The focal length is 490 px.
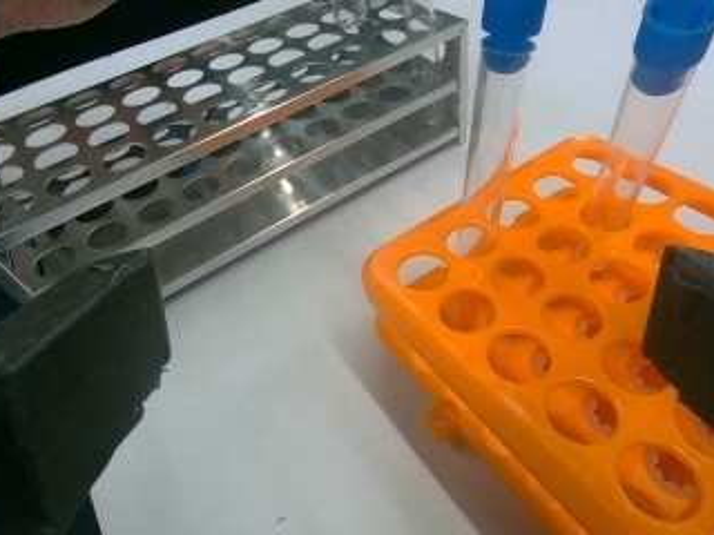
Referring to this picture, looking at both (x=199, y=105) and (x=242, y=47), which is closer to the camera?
(x=199, y=105)

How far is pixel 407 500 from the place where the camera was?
0.165m

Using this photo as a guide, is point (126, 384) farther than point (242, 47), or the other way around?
point (242, 47)

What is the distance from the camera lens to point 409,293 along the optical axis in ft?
0.533

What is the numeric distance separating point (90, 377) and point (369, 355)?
147 mm

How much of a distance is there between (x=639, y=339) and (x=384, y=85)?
0.186m

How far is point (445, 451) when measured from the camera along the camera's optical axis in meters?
0.174

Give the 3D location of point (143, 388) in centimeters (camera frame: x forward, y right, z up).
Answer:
(7.9, -3.5, -2.0)

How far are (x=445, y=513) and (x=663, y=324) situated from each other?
0.361 ft

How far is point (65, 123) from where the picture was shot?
23.0cm

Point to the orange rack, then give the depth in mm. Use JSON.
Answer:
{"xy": [567, 368], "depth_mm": 135}

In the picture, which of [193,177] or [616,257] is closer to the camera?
[616,257]

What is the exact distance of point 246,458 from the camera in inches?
7.22

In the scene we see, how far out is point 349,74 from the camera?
22.6 centimetres

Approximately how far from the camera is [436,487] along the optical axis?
0.545ft

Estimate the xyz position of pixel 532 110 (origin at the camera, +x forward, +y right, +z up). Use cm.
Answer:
(31.1, 11.4, 10.2)

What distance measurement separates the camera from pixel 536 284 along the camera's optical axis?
0.532 feet

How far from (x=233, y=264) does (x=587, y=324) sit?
173 millimetres
